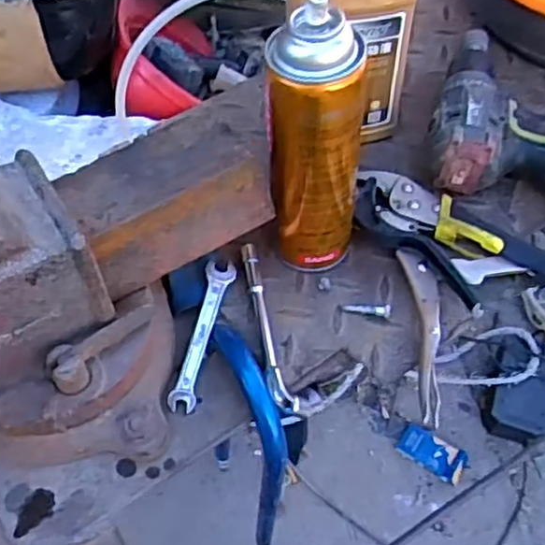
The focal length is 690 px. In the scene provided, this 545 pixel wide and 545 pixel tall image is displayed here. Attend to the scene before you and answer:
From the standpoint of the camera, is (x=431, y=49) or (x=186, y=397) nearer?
(x=186, y=397)

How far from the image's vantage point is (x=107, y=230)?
39.7 centimetres

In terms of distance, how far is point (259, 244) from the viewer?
52.6 centimetres

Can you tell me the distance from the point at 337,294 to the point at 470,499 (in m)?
0.730

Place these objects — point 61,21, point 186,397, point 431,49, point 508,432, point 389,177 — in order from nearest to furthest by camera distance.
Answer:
point 186,397, point 389,177, point 431,49, point 61,21, point 508,432

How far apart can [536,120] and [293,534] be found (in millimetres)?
768

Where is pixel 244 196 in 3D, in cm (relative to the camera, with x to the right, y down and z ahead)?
(-1.8, -4.7, 44.1)

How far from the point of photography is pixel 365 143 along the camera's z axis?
589mm

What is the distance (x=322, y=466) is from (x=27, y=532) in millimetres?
760

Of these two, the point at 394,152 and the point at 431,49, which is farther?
the point at 431,49

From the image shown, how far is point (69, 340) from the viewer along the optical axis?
41.9 cm

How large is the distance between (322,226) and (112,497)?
230 mm

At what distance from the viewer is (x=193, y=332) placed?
0.488 meters

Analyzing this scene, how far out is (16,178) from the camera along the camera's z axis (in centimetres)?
39.4

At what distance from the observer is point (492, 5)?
637 millimetres

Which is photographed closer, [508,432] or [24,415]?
[24,415]

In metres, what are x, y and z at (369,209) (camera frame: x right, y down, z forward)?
(0.072, -0.046, 0.523)

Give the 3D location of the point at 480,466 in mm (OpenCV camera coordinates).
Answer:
(337, 317, 1129)

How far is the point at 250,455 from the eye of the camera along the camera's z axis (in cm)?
111.6

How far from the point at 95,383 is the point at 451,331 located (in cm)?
24.8

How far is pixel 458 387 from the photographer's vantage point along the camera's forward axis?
119.0cm

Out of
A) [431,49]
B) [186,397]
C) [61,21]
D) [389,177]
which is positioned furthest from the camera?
[61,21]

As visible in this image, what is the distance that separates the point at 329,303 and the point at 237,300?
0.220 feet
